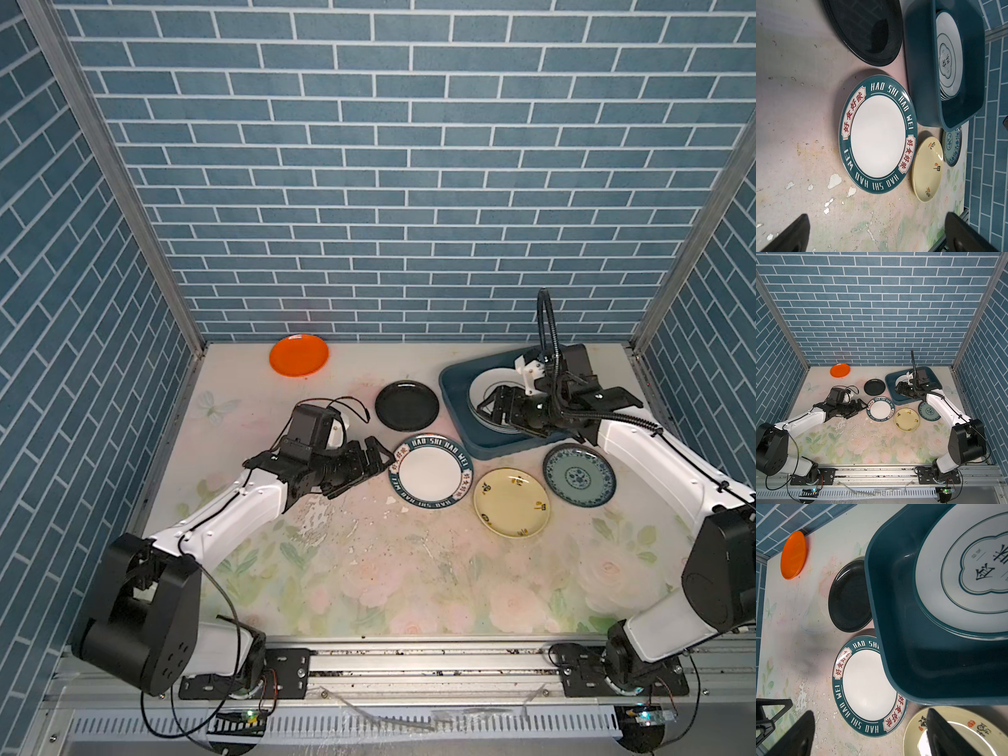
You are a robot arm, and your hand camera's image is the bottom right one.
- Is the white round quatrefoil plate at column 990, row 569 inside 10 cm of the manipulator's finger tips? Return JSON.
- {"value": false}
